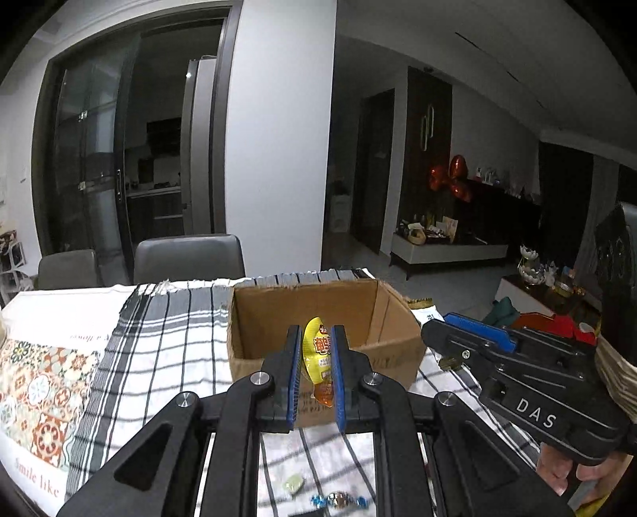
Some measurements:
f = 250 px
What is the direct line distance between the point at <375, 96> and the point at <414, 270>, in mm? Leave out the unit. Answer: 2292
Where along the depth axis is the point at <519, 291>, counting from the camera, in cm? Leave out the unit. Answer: 141.8
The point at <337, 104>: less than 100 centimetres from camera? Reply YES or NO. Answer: NO
